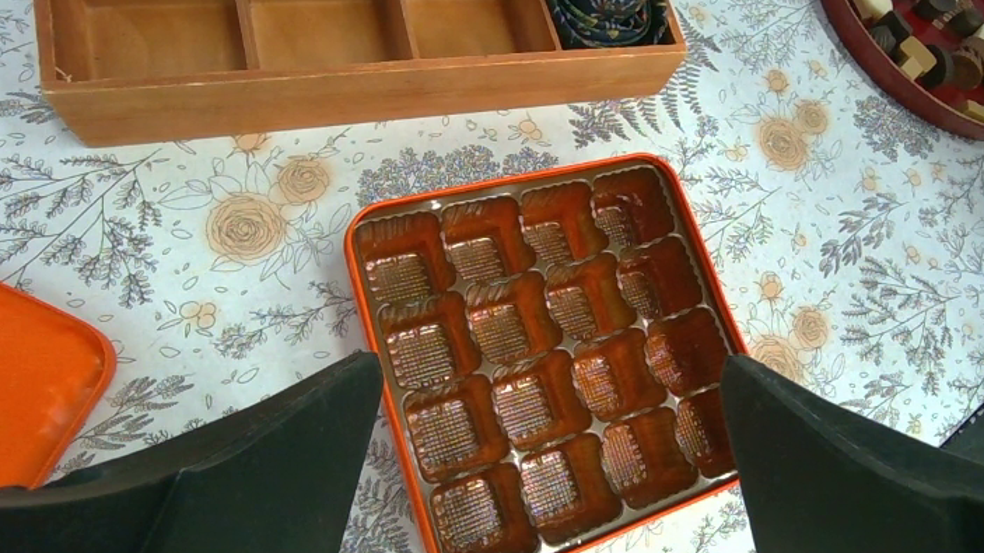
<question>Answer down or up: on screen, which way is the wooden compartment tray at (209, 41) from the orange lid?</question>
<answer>Up</answer>
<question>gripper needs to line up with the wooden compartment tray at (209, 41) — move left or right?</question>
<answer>Left</answer>
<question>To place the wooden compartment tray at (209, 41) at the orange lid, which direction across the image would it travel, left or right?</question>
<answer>Left</answer>
